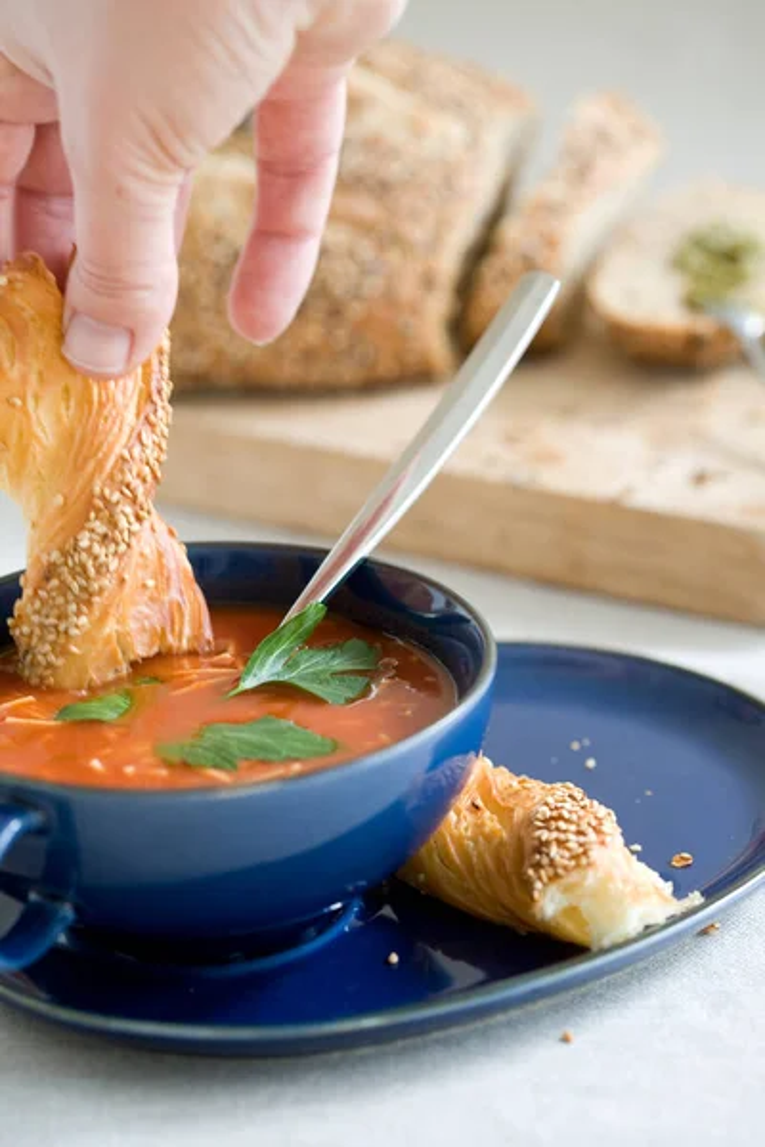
**Question:** How far do you reckon the sesame breadstick located at <542, 861> is from the metal spoon located at <438, 432>?
**Answer:** 12.8 centimetres.

**Question:** Jaw opening for the sesame breadstick located at <542, 861>?
**Answer:** 3.7 centimetres.

**Question:** Estimate the camera's range to the metal spoon located at <438, 432>.
**Answer:** 66.7 centimetres.

**Question:** For this image, determine the depth of the sesame breadstick located at <542, 861>.
**Answer:** 59.8 centimetres.

